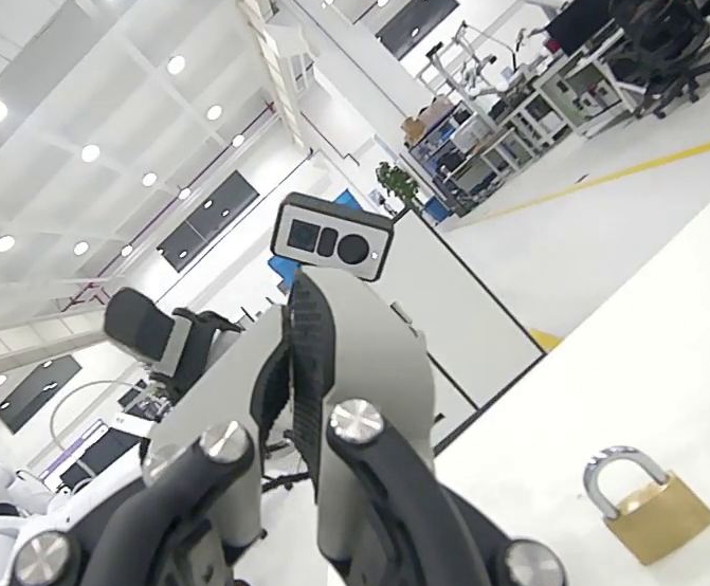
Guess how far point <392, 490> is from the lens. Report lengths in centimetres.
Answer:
7.6 cm
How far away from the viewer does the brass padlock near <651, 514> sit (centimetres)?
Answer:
27.8 cm
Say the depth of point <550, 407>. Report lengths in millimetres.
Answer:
481 mm
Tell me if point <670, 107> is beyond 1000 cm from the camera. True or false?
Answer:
false
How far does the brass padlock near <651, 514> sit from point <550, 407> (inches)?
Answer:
8.1 in
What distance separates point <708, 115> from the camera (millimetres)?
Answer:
3483 mm
